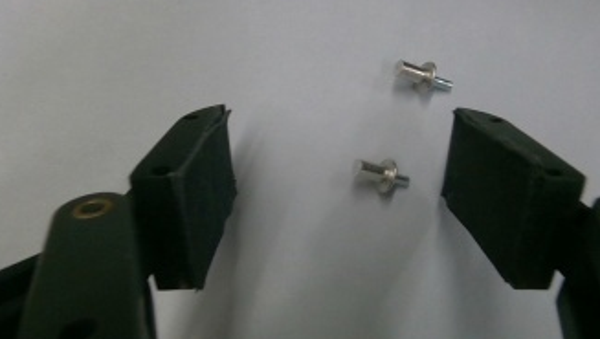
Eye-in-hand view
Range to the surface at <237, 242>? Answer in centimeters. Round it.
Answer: 10 cm
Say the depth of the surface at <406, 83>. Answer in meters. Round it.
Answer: 0.12 m
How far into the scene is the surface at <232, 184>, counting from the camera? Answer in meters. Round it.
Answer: 0.10 m
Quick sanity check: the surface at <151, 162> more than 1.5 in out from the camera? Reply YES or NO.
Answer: YES
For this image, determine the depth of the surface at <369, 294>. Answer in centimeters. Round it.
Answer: 10 cm
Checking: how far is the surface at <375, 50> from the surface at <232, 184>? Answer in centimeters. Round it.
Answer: 6 cm
